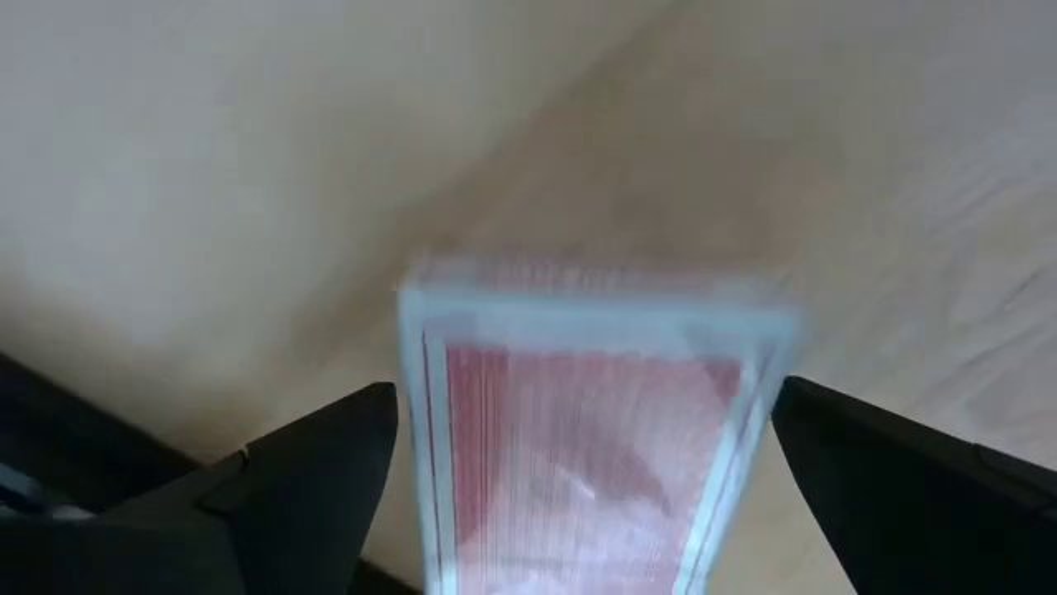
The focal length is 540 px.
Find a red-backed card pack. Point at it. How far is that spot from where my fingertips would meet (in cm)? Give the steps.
Where the fingertips would meet: pixel (582, 396), depth: about 11.0 cm
Red-backed card pack: pixel (597, 372), depth: about 10.0 cm
Forward = object depth - fingertip depth = 10.0 - 11.0 = -1.0 cm
Right of the fingertips: about 0.2 cm
Down from the fingertips: about -0.6 cm
Distance = sqrt(forward^2 + right^2 + down^2) = sqrt((-1.0)^2 + 0.2^2 + (-0.6)^2) = 1.2 cm
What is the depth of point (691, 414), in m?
0.103
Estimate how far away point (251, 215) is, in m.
0.100
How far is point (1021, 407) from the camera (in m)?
0.119
